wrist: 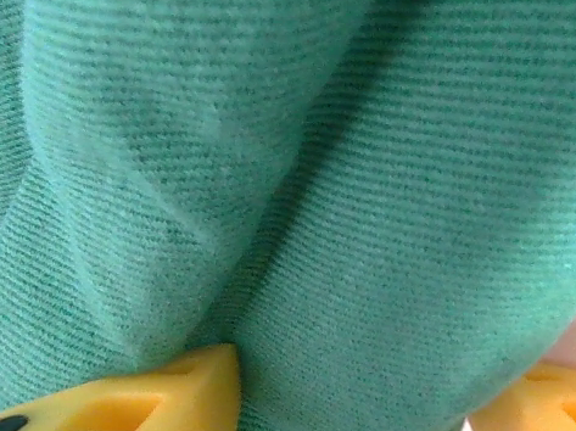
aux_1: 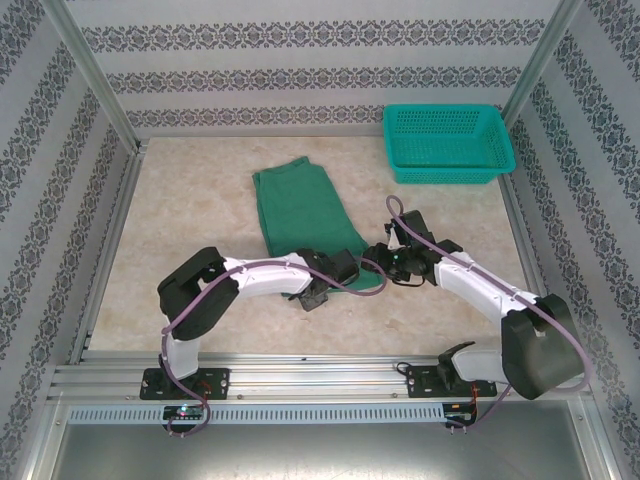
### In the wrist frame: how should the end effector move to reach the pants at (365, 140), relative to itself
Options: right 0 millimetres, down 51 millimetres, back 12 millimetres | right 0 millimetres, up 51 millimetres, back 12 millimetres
right 0 millimetres, up 51 millimetres, back 12 millimetres

